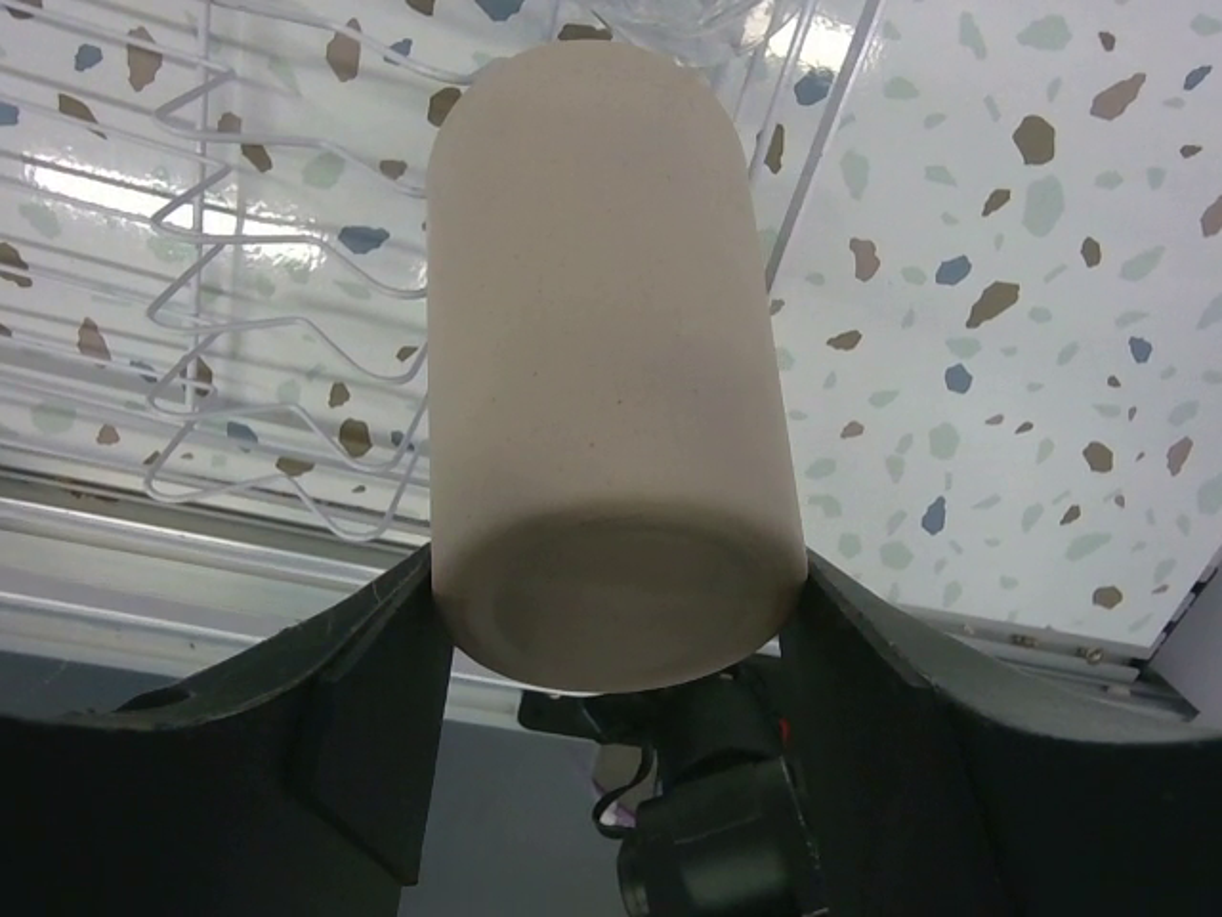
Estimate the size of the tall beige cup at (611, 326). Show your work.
Real size ~ 12.4 cm
Opposite edges: (604, 43), (622, 691)
Apparent size = sqrt((622 - 604)**2 + (691 - 43)**2) = 648 px
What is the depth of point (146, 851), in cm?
5.6
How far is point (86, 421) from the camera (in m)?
0.33
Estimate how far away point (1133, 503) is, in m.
0.39
